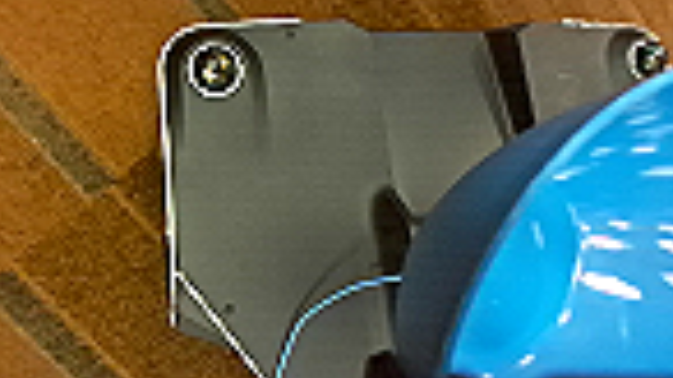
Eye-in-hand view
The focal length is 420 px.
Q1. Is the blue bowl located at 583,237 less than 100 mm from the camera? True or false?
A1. false

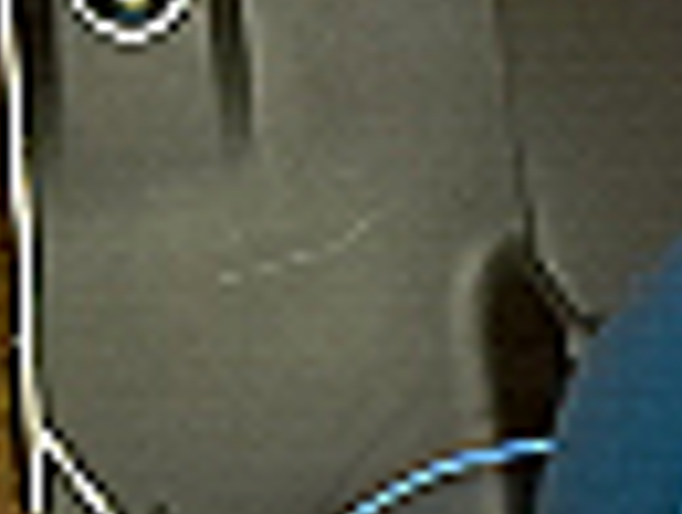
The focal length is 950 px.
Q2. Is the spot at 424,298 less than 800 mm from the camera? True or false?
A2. true

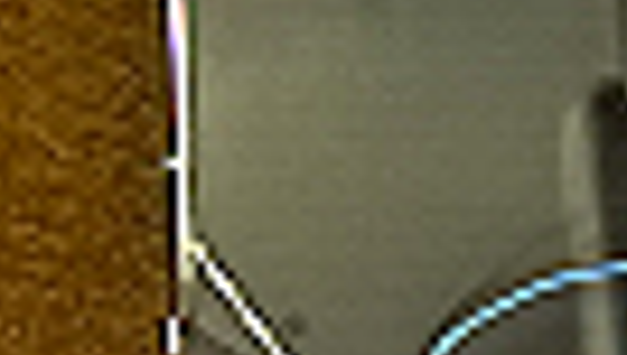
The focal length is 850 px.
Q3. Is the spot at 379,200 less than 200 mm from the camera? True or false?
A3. false

